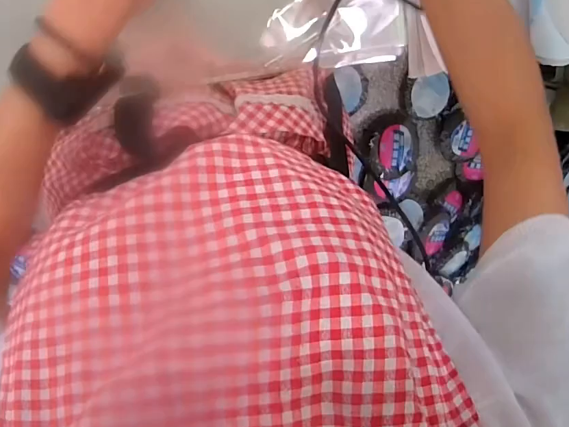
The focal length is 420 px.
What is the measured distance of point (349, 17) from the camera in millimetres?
354

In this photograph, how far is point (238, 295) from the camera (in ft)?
0.57

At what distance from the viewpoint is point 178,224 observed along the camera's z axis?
0.20 metres

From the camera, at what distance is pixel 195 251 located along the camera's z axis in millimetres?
191

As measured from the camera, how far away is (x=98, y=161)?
29.8 cm

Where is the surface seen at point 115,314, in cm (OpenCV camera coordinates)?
(-7.0, 4.6, 16.9)

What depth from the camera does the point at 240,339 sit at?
16.6 centimetres

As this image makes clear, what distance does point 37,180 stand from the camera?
0.24m

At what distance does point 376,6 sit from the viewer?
0.35 meters

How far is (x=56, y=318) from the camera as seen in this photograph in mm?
169
